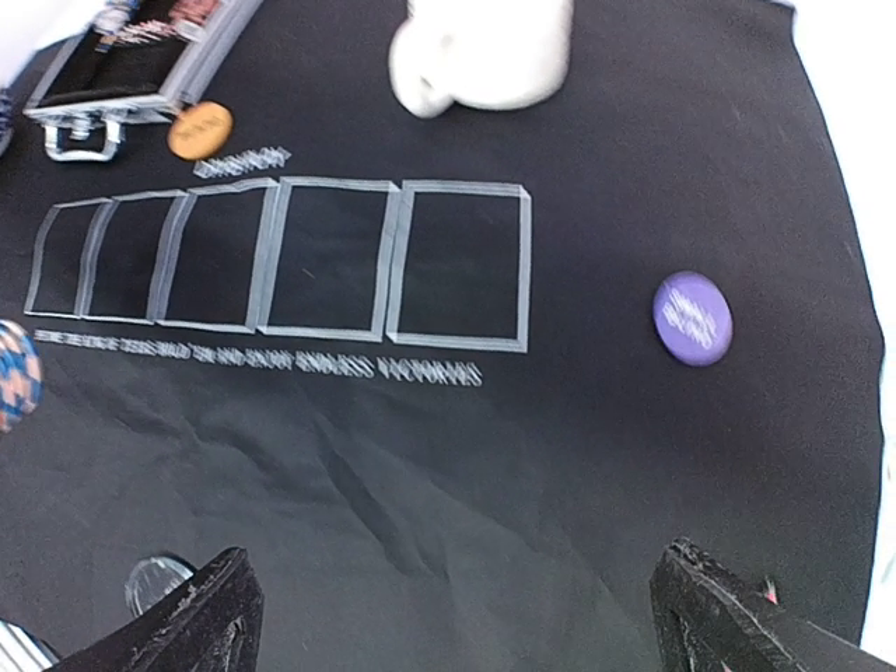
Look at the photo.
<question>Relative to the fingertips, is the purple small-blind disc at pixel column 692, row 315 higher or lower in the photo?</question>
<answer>higher</answer>
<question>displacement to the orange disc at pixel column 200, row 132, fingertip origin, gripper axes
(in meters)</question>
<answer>0.183 to the left, 0.095 up, 0.268 forward</answer>
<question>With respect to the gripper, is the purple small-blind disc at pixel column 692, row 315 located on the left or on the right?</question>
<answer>right</answer>
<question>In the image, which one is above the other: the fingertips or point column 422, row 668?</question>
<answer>the fingertips</answer>
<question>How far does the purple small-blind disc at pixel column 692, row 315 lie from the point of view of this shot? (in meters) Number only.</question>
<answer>0.241</answer>
